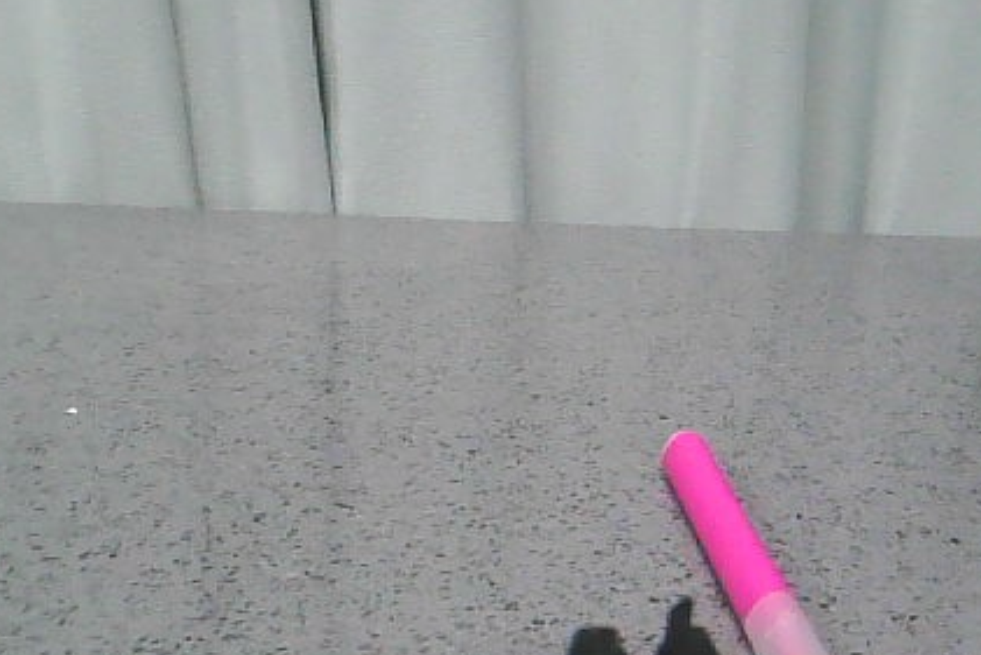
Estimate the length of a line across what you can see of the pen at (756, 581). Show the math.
Physical size: about 1.5 cm
Edge pixels: (727, 596), (780, 570)
Size in pixels = sqrt((780 - 727)^2 + (596 - 570)^2) = 59 px
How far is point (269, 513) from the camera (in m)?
0.331
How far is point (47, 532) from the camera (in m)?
0.316
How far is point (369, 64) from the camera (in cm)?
60.7
